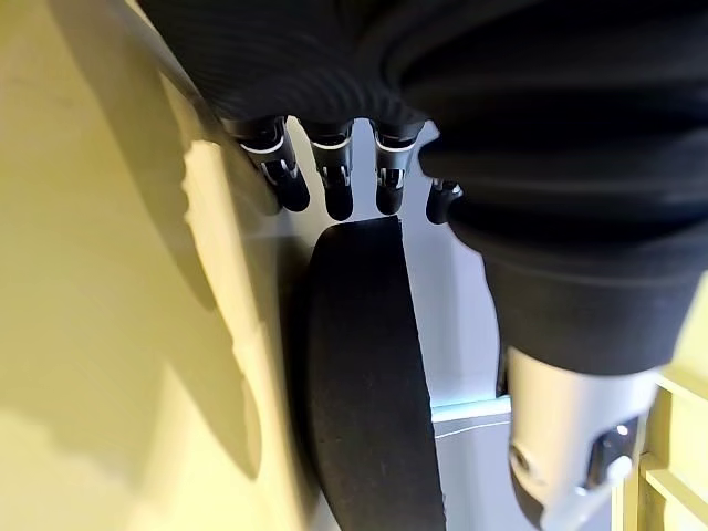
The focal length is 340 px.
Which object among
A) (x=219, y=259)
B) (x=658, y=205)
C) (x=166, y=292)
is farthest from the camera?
(x=219, y=259)

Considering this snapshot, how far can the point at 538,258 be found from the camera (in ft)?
0.177

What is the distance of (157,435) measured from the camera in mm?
61

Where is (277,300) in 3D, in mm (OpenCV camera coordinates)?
(-33, 6, 134)

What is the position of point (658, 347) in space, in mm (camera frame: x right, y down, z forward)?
(48, 10, 56)

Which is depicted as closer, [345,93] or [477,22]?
[477,22]

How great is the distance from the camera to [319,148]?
0.129 meters

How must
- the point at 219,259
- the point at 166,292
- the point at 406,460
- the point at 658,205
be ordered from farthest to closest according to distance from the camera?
the point at 406,460, the point at 219,259, the point at 166,292, the point at 658,205

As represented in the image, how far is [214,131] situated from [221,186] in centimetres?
1.6

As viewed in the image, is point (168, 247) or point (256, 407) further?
point (256, 407)

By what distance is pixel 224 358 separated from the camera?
88mm

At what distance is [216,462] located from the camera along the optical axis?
0.078 m

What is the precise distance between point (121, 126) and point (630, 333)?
0.303 ft

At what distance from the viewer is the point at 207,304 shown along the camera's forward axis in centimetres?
8.3

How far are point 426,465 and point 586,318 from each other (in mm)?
85

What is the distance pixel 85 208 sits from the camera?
0.052 metres

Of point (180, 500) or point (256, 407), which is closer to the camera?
point (180, 500)

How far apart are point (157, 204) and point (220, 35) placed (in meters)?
0.033

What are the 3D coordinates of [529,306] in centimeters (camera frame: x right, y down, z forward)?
(2.9, 0.4, 6.1)

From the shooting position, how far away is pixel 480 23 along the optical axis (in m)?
0.045

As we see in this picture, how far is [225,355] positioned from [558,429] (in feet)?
0.252

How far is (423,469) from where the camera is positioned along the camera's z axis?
0.118 metres

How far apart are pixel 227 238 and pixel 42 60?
0.178 feet
